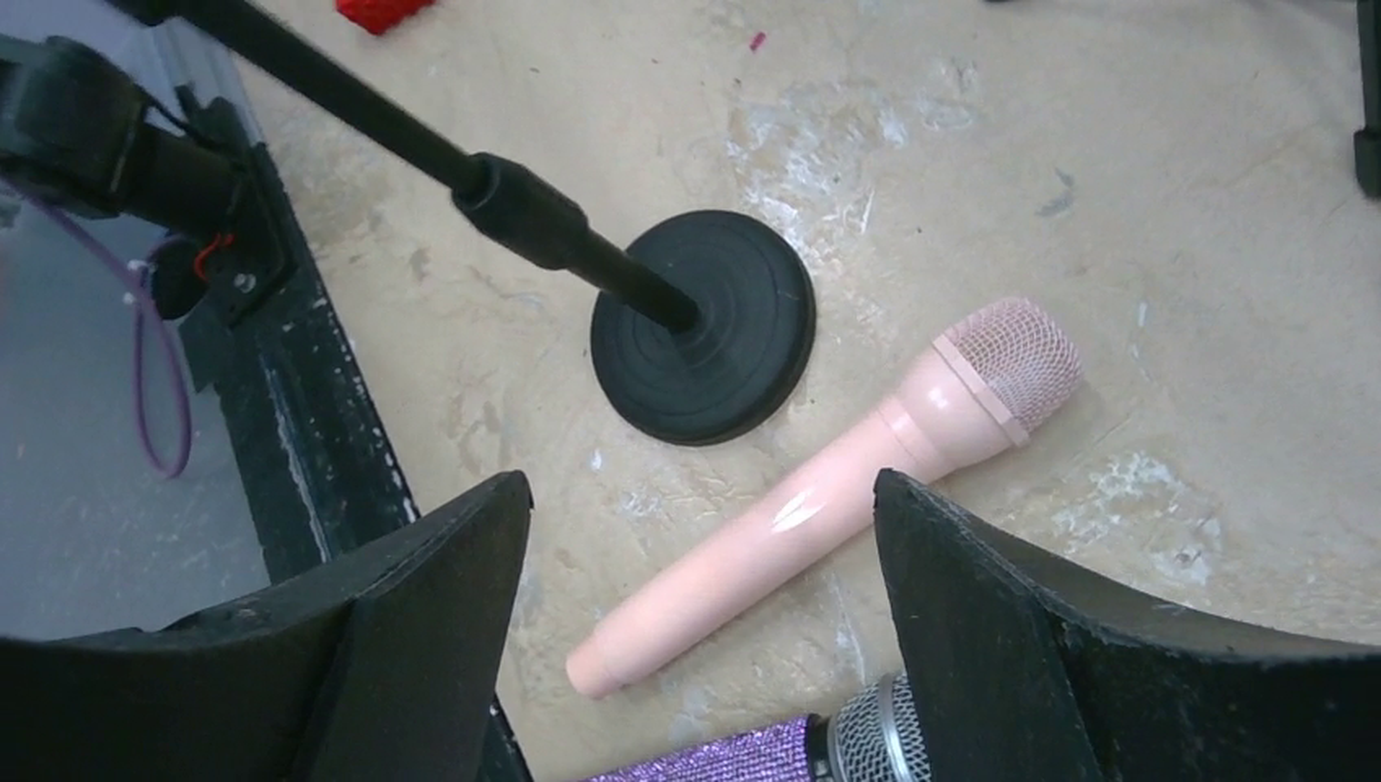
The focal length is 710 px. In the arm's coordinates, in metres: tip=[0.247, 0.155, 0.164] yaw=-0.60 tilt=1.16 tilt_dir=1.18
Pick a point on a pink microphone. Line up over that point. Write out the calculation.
Pink microphone: at (847, 489)
Where the gripper would land: (864, 570)
Offset right in the image ≈ 0.004 m
Offset up in the image ≈ 0.026 m
Image right, in the arm's axes = (cos(yaw), sin(yaw)) = (cos(-0.60), sin(-0.60)) = (0.825, -0.565)
Image up, in the arm's axes = (-sin(yaw), cos(yaw)) = (0.565, 0.825)
Move = offset right · image right + offset up · image up = 0.004 · (0.825, -0.565) + 0.026 · (0.565, 0.825) = (0.018, 0.019) m
New position = tip + move = (0.247, 0.155) + (0.018, 0.019) = (0.265, 0.174) m
Length of the move = √(0.018² + 0.019²) = 0.026 m
Already lined up (within 0.02 m)? 0.026 ≥ 0.02, so no
